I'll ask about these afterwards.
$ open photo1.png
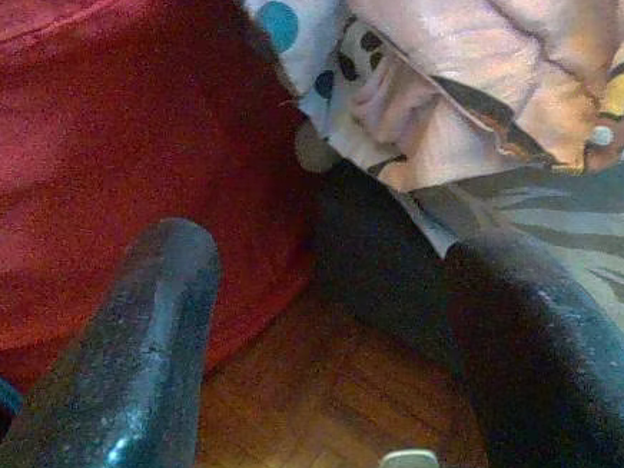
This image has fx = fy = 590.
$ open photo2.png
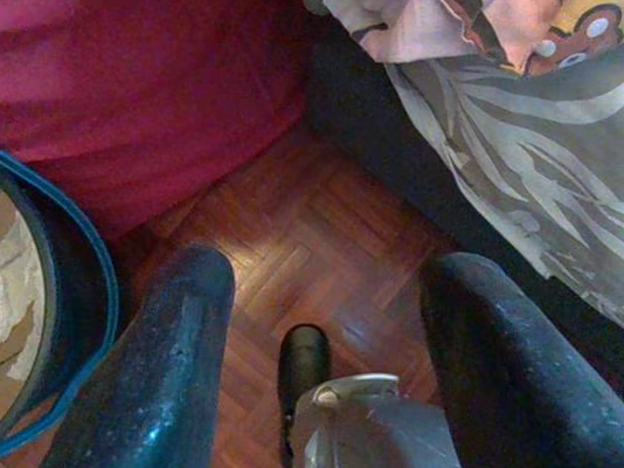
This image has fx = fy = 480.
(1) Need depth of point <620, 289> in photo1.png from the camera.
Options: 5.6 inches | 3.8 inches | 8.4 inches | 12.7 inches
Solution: 12.7 inches
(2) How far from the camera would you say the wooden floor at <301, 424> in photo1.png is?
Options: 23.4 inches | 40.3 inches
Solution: 23.4 inches
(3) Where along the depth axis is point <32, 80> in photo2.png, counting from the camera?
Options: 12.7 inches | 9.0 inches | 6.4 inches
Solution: 12.7 inches
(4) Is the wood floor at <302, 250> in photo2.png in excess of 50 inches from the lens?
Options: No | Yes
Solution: No
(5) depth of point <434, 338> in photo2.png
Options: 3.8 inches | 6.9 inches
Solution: 3.8 inches
